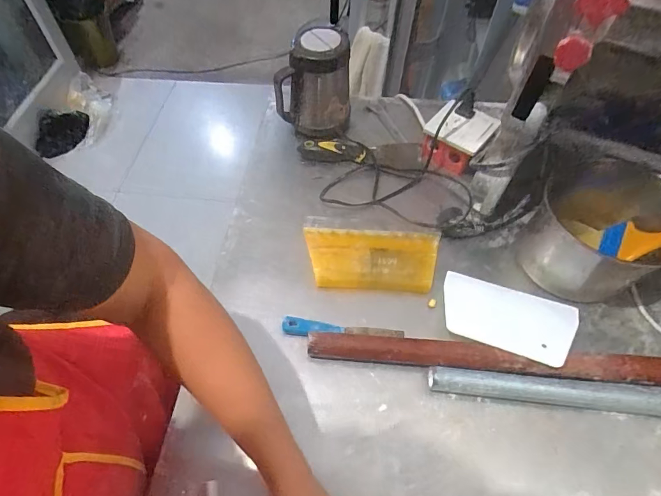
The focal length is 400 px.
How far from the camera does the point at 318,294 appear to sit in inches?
20.44

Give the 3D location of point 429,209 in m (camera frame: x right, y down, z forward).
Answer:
(0.136, -0.053, 0.586)

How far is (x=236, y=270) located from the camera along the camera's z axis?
541 mm

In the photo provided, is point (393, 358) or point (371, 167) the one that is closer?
point (393, 358)

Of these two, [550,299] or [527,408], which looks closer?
[527,408]

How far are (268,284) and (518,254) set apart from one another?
337 mm

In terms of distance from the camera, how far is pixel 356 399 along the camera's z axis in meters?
0.447

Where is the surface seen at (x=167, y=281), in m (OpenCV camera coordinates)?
(-0.135, 0.028, 0.312)

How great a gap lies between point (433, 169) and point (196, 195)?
1119 millimetres

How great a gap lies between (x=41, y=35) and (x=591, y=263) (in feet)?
5.907

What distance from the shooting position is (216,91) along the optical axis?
1.754m

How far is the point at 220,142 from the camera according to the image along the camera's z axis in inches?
66.95

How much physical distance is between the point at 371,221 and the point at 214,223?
3.662 feet

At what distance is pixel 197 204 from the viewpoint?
1.533 meters

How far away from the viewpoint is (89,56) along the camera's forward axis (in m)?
1.671

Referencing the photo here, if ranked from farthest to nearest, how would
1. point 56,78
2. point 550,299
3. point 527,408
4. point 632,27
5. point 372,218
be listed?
point 56,78 → point 372,218 → point 550,299 → point 527,408 → point 632,27

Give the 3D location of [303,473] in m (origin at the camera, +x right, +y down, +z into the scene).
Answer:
(-0.024, 0.188, 0.318)

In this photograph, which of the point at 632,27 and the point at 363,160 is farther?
the point at 363,160

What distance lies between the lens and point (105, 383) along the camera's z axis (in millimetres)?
391

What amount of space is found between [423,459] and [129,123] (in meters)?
1.709

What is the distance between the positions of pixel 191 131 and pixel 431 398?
61.53 inches

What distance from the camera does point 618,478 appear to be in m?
0.414

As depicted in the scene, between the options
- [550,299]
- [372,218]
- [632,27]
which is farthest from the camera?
[372,218]
